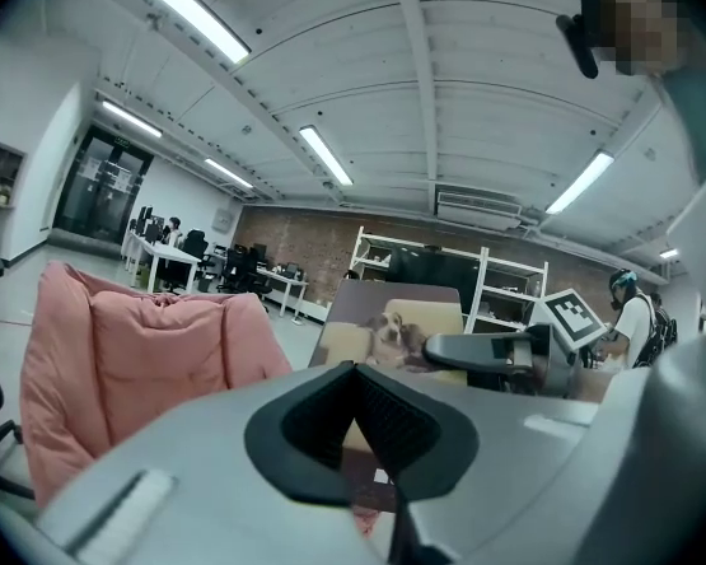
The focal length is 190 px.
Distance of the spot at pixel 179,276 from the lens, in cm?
242.8 centimetres
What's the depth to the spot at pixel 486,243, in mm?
3216 millimetres
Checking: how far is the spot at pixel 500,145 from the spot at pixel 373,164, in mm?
1934 millimetres
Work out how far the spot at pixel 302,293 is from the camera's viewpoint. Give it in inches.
168.9 inches
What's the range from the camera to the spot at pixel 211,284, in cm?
406.9 centimetres
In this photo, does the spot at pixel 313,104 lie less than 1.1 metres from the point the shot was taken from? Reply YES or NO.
NO
